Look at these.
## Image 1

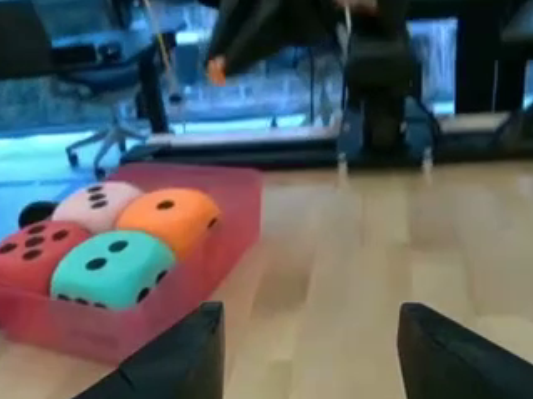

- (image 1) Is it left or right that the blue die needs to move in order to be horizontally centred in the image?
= right
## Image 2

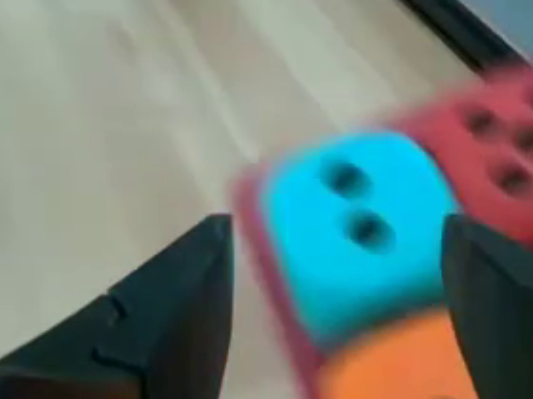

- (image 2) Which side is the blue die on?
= right
